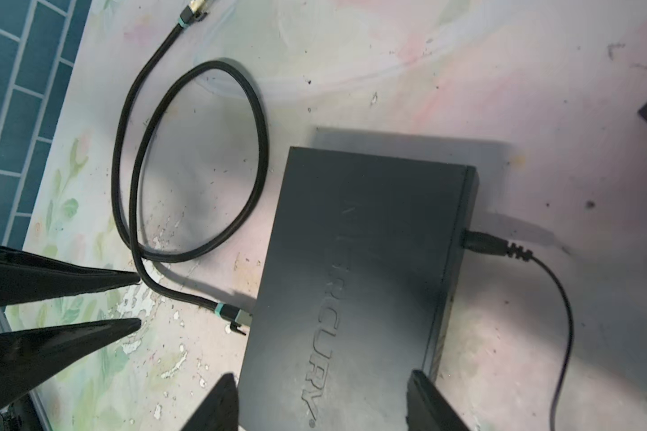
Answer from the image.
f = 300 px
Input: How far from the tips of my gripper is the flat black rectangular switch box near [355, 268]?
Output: 0.066 metres
